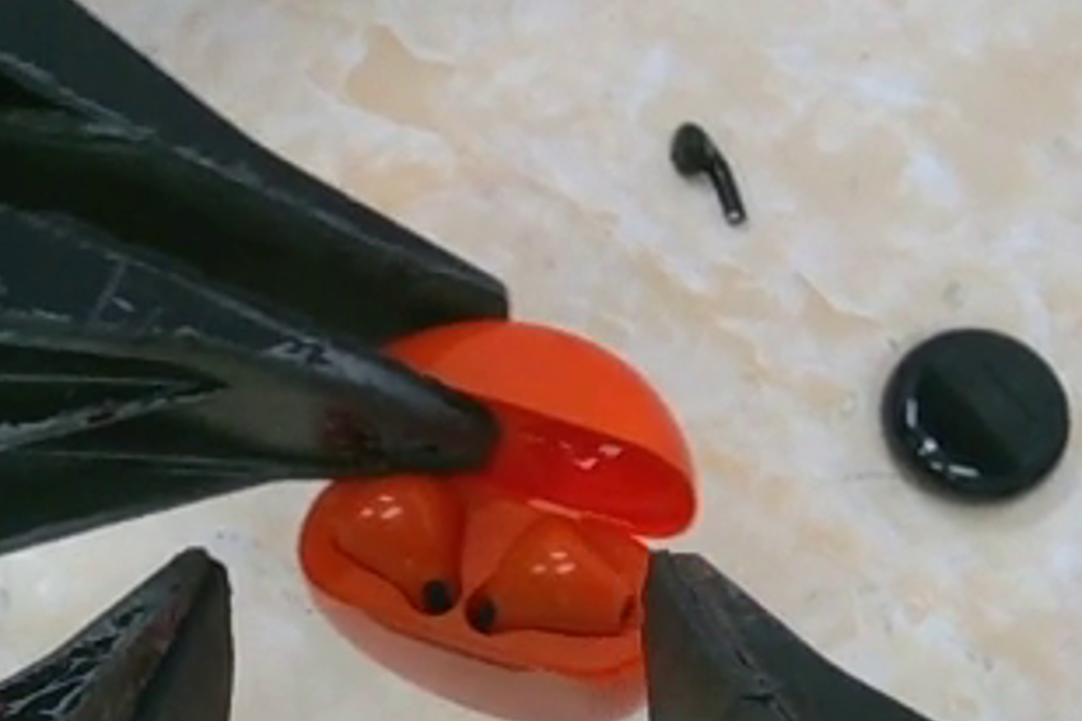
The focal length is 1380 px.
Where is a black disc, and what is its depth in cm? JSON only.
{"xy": [975, 400], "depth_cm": 36.1}
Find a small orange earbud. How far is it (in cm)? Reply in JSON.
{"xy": [397, 526], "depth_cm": 16.8}
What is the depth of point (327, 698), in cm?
35.4
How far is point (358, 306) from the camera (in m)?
0.171
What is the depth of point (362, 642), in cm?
17.9
